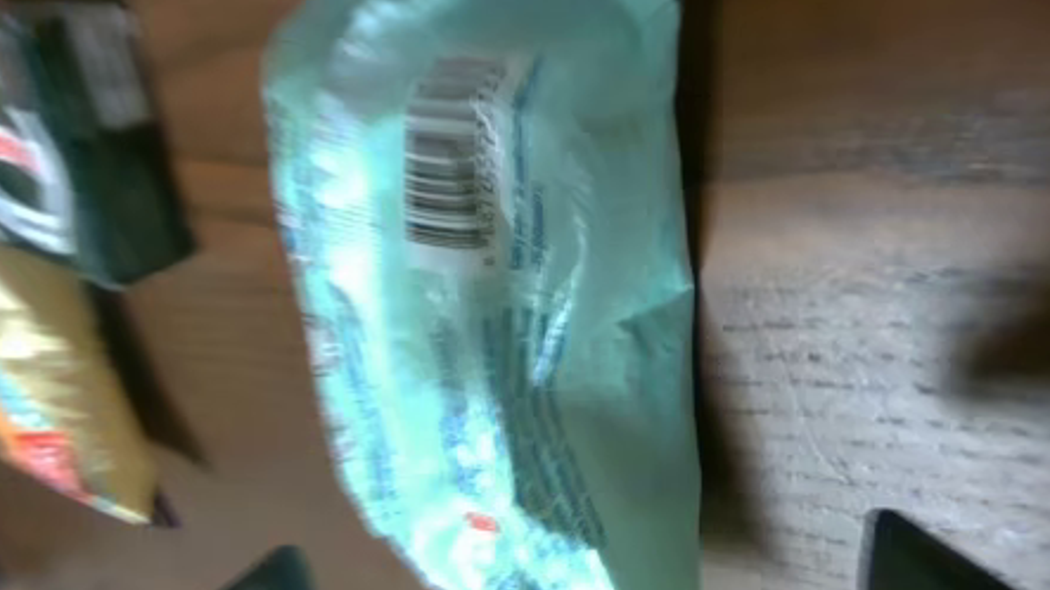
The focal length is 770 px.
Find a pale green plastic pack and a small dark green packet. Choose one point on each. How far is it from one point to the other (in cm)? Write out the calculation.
Pale green plastic pack: at (479, 181), depth: about 8.9 cm
Small dark green packet: at (31, 79), depth: about 16.1 cm
Difference across the image: about 10.8 cm
Depth difference = 16.1 - 8.9 = 7.2 cm
Distance = sqrt(difference across the image^2 + depth difference^2) = sqrt(10.8^2 + 7.2^2) = 13.0 cm
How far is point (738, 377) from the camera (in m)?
0.123
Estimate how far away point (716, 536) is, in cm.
14.1
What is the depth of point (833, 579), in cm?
13.0
